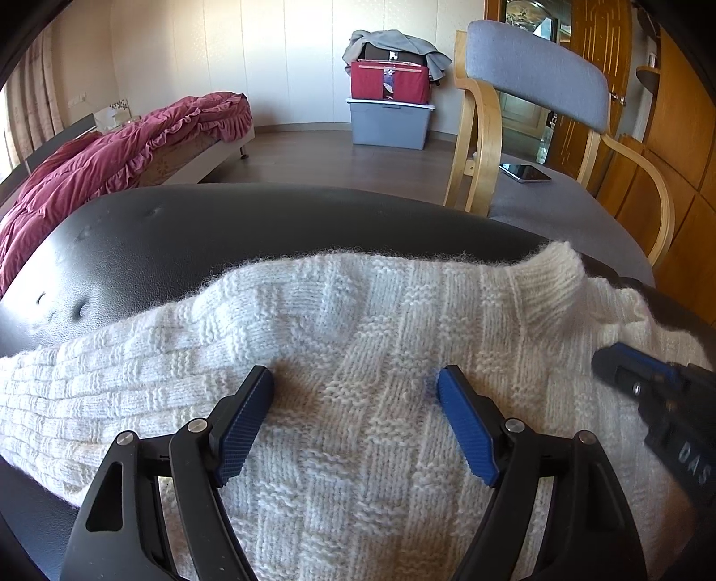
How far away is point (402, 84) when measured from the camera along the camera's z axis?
1.308m

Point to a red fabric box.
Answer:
[389, 85]

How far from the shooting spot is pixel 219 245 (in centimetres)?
18.9

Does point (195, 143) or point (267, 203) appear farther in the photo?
point (195, 143)

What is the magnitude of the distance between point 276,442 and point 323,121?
2.391 m

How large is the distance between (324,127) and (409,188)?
1.181m

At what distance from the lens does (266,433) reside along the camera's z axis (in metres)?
0.096

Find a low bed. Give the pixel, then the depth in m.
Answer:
(148, 148), 0.717 m

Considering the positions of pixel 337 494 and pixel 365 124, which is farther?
pixel 365 124

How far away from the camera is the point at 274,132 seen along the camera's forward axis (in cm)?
200.0

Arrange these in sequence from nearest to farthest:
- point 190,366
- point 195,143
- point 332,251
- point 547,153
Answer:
point 190,366
point 332,251
point 195,143
point 547,153

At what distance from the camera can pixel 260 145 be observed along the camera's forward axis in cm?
180.3

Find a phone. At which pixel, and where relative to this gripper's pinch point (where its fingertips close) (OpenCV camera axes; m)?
[525, 173], offset (0.384, -0.315, 0.354)

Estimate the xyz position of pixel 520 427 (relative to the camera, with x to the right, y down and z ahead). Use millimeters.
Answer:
(50, 38, 65)

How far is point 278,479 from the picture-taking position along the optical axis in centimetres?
8.6

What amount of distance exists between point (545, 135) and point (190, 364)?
3323mm

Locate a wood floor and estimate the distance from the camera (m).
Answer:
(340, 157), 1.580 m

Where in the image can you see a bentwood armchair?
(541, 69)

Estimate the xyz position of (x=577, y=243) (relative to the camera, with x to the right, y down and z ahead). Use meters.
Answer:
(0.370, -0.092, 0.339)

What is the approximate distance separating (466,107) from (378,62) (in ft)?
3.799

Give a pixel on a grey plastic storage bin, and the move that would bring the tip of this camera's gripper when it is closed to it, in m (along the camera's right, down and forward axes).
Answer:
[389,123], offset (0.241, -1.198, 1.425)

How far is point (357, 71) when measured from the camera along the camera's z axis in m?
1.286

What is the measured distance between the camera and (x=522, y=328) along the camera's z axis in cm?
12.1
